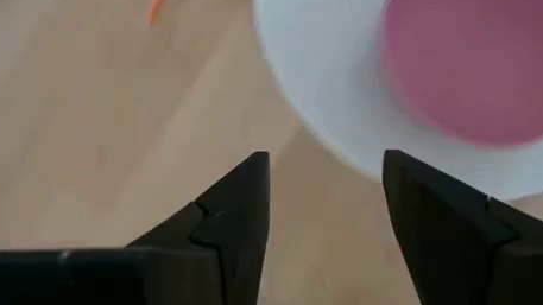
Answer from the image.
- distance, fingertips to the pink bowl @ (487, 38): 268 mm
